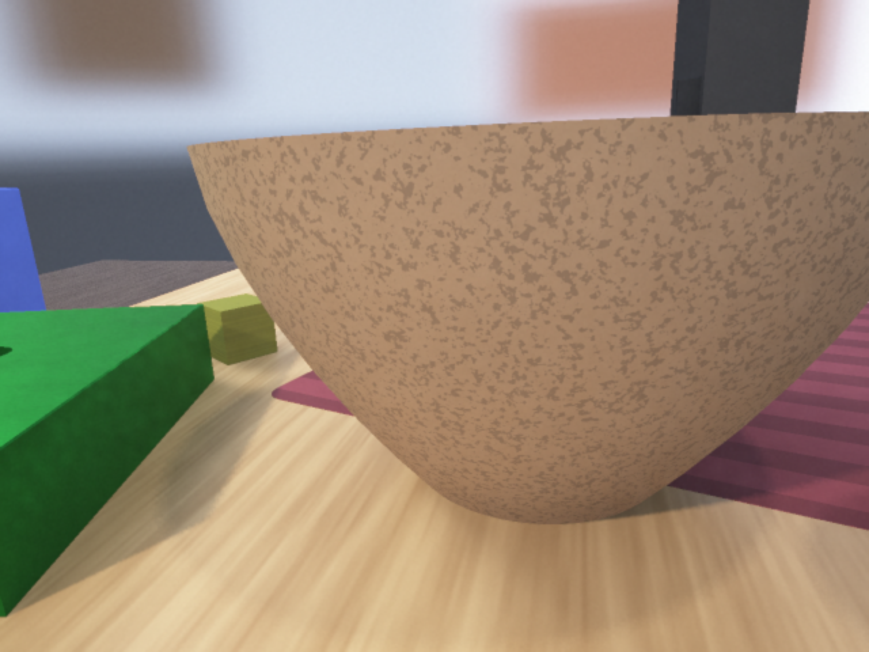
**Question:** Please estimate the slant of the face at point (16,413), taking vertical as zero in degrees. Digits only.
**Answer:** 90

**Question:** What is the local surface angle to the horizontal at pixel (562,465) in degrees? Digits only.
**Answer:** 56

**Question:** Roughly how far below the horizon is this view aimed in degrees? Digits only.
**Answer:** 16

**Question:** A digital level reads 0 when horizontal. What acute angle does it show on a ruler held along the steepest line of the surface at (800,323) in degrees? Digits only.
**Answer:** 65

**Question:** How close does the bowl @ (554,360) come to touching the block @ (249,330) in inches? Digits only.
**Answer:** 3.7

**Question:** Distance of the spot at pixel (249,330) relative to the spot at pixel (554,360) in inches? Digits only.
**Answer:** 9.3

